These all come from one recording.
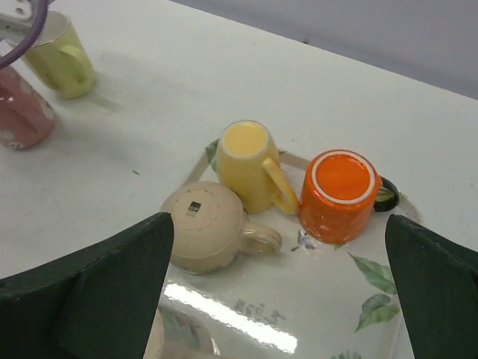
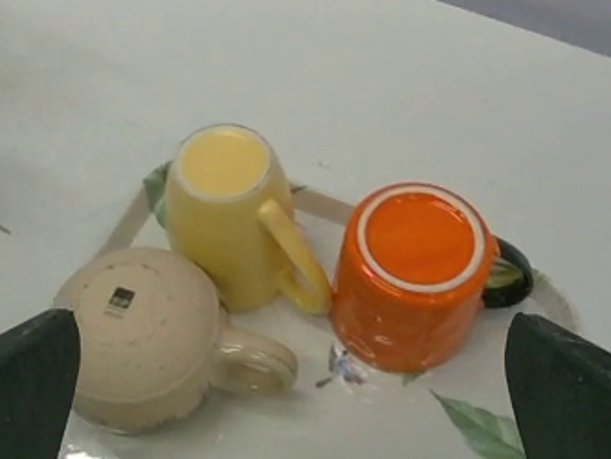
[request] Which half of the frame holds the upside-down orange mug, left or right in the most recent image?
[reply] Right
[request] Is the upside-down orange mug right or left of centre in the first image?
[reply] Right
